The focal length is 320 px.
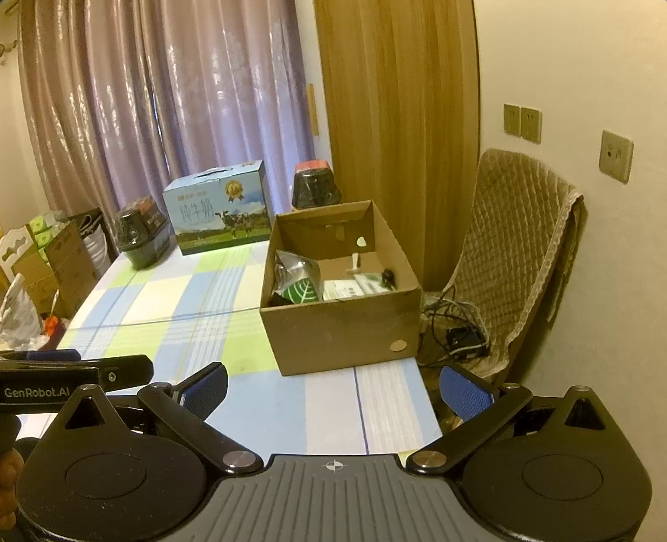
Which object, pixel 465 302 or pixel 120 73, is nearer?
pixel 465 302

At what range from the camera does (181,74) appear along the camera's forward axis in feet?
4.450

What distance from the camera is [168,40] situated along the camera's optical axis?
48.26 inches

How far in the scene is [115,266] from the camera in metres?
0.870

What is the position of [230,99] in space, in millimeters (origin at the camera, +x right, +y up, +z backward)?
(-535, 906, -1481)

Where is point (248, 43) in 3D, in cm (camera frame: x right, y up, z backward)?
(-43.5, 118.6, -133.6)

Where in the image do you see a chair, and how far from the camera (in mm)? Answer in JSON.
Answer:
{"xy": [515, 248], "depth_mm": 771}

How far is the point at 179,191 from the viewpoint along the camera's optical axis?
0.762 metres

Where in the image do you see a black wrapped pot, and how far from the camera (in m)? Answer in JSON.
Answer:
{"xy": [314, 188], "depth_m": 0.767}

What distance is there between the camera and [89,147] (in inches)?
54.85

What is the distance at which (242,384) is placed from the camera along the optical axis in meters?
0.467

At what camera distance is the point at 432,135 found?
0.937 metres

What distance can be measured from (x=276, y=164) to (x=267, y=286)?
1368 millimetres

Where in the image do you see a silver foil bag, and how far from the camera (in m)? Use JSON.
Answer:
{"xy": [292, 270], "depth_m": 0.535}

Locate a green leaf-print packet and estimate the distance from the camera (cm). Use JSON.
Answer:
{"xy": [301, 292], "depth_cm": 48.0}

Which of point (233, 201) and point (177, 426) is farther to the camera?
point (233, 201)

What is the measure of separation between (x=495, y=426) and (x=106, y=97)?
207.9cm

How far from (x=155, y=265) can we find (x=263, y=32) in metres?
1.301

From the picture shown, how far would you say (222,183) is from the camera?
76.8 cm

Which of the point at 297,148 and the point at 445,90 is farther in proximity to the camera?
the point at 297,148

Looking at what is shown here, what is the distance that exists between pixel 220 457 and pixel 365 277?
1.795 feet
